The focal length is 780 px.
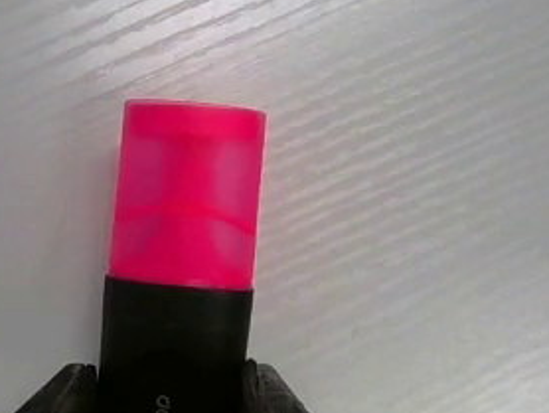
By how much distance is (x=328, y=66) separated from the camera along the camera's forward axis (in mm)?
176

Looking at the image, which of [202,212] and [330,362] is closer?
[202,212]

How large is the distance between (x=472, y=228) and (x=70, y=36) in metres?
0.099

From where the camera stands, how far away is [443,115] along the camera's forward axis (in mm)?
180

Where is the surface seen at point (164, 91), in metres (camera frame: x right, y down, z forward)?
(-0.024, -0.024, 0.169)

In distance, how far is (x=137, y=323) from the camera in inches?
5.42

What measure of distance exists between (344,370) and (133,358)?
0.056 metres

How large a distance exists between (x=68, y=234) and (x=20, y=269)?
1.3 cm

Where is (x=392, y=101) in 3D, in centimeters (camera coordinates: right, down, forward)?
(2.6, -2.3, 17.8)

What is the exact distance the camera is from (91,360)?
0.163 m

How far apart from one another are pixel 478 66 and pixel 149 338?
0.322ft

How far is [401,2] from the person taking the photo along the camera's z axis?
0.180m

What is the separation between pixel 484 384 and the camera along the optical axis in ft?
0.587

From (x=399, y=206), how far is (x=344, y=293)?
23 millimetres

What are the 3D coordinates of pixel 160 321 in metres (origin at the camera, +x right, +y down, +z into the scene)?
(-0.021, 0.021, 0.137)

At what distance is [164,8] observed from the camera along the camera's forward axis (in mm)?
170

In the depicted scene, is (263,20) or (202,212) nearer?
(202,212)

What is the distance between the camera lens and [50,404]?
0.110 m

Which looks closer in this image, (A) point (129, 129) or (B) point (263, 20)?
(A) point (129, 129)

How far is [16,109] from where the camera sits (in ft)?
0.536
